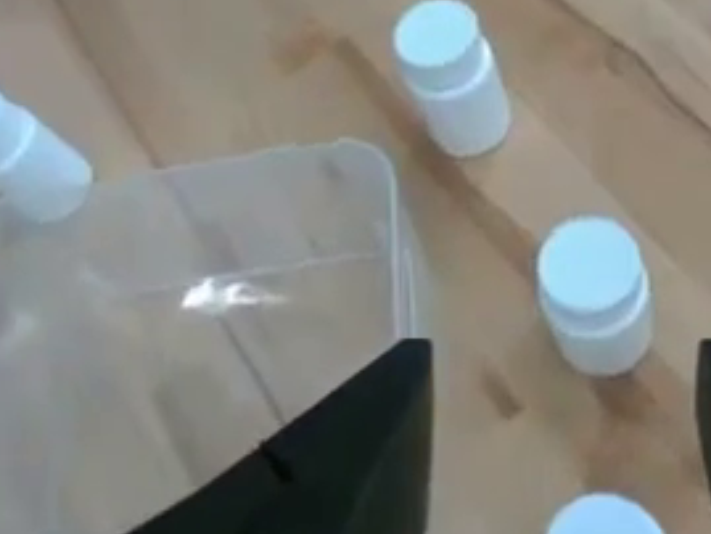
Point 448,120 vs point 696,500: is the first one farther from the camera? yep
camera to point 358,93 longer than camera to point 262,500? yep
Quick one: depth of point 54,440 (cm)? 42.3
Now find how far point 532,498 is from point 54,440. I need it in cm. 22.2
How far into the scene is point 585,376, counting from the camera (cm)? 35.5
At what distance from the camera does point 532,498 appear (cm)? 34.1
